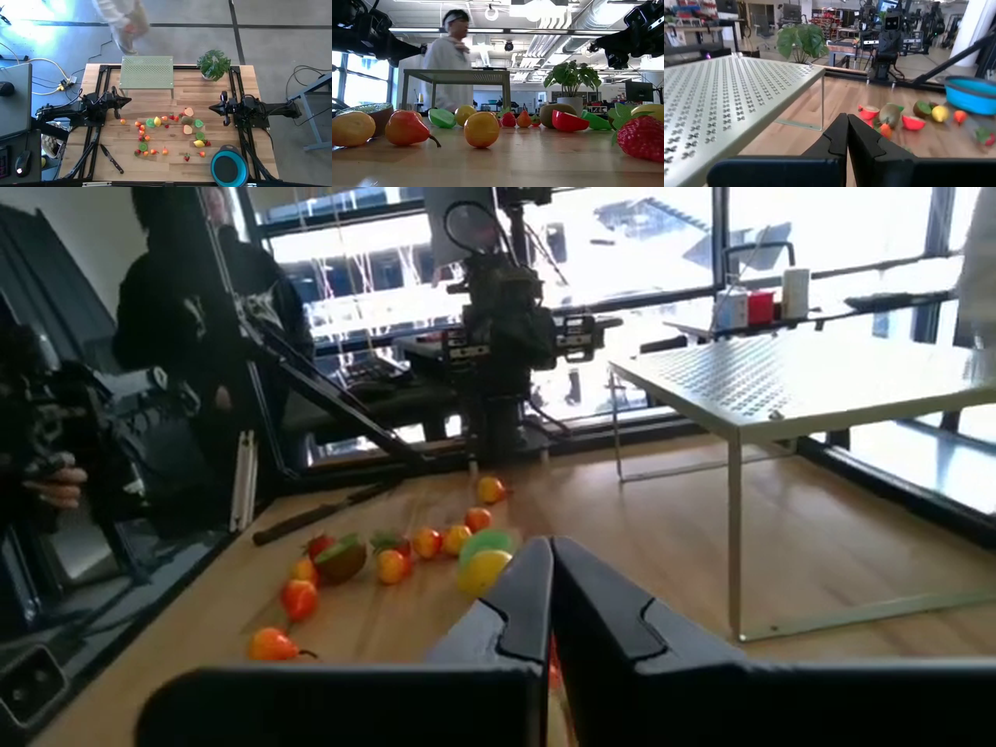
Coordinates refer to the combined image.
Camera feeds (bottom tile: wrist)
Q1. need to line the fingers up with the fruit seen at column 485, row 548, which way, left or right?
A: left
B: right
A1. A

Q2. Teleop check — nudging the hand 53 cm forward, would it still be short of the fruit seen at column 485, row 548?
A: Yes
B: No
A2. B

